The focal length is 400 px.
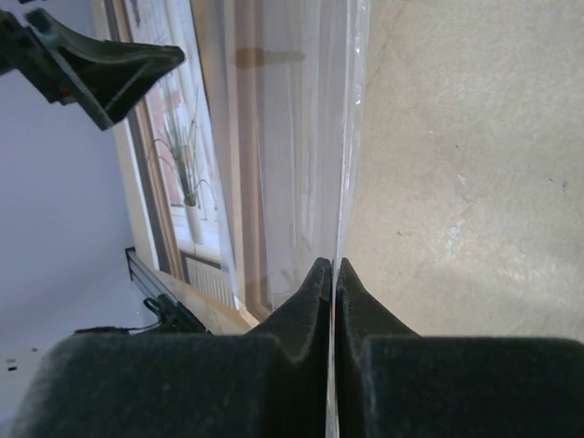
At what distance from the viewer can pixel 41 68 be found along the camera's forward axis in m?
0.274

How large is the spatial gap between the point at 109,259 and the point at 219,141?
0.539 metres

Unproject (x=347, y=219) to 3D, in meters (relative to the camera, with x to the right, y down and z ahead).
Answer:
(0.037, 0.000, 0.258)

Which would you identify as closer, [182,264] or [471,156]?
[471,156]

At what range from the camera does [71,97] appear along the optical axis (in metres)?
0.295

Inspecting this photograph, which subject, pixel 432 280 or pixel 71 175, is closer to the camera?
pixel 432 280

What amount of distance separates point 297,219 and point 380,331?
22.6cm

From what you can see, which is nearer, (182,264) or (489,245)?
(489,245)

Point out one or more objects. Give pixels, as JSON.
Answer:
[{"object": "glass pane", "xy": [294, 137]}]

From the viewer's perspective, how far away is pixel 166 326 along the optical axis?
60.7cm

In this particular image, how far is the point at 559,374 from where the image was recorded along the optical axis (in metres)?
0.030

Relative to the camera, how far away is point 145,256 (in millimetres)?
714

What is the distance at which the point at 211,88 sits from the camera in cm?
37.2

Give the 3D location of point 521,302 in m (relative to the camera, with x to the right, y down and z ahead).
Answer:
(0.105, 0.038, 0.169)

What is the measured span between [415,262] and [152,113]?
0.418 meters

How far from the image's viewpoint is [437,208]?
0.198 meters

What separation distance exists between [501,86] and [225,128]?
0.842 feet

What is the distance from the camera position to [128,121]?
2.026 feet
